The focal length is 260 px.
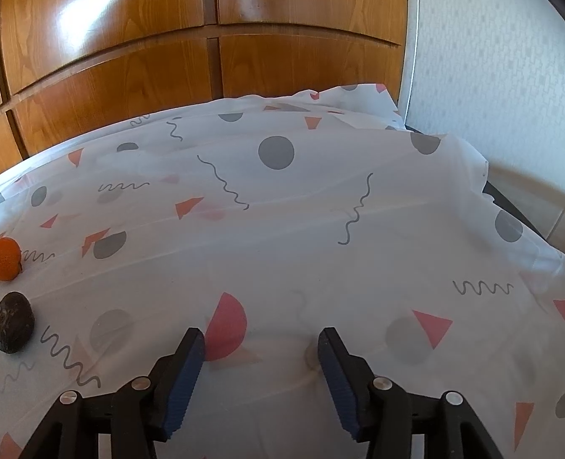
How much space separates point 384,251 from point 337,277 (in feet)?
0.143

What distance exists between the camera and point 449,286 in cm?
14.6

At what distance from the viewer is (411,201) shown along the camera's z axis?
20.6cm

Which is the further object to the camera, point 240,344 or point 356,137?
point 356,137

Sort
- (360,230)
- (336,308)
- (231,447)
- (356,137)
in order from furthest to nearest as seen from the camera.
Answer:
(356,137) → (360,230) → (336,308) → (231,447)

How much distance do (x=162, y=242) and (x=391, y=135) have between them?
0.669ft

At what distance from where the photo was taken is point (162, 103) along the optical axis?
0.359 metres

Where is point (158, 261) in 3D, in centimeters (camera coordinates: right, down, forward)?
(-8.0, 1.9, 15.1)

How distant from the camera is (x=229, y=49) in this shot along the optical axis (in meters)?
0.340

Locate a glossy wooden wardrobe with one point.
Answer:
[119, 56]

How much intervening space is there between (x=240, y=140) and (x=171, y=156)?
7.6 centimetres

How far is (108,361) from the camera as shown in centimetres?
9.7

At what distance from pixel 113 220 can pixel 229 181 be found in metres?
0.108

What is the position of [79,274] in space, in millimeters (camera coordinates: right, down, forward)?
(-143, 27, 139)

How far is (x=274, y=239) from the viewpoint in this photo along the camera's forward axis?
170 millimetres

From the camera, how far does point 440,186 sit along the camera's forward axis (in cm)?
20.1

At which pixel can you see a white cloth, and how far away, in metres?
(308, 232), 0.176 metres

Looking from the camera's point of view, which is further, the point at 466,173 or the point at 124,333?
the point at 466,173

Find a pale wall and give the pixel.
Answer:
(497, 77)

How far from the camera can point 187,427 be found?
0.079 metres
